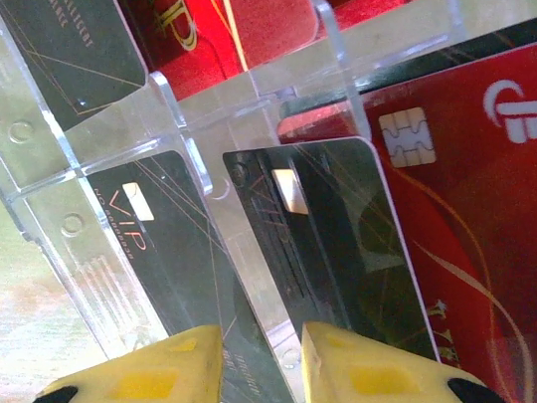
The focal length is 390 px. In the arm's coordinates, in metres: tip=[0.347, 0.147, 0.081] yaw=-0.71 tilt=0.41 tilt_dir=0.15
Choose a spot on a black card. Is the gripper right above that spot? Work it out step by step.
Black card: at (148, 250)
Spot straight below the gripper: (258, 334)
Offset right in the picture ≈ -0.026 m
Offset up in the picture ≈ 0.018 m
Picture right, in the arm's axes = (cos(yaw), sin(yaw)) = (cos(-0.71), sin(-0.71)) = (0.758, -0.652)
Picture up, in the arm's axes = (-sin(yaw), cos(yaw)) = (0.652, 0.758)
Move = offset right × picture right + offset up × picture up = -0.026 × (0.758, -0.652) + 0.018 × (0.652, 0.758) = (-0.008, 0.031) m
Target = tip + move = (0.347, 0.147) + (-0.008, 0.031) = (0.339, 0.178) m
Length of the move = √((-0.008)² + 0.031²) = 0.032 m
Lined up (within 0.02 m)? 0.032 ≥ 0.02, so no
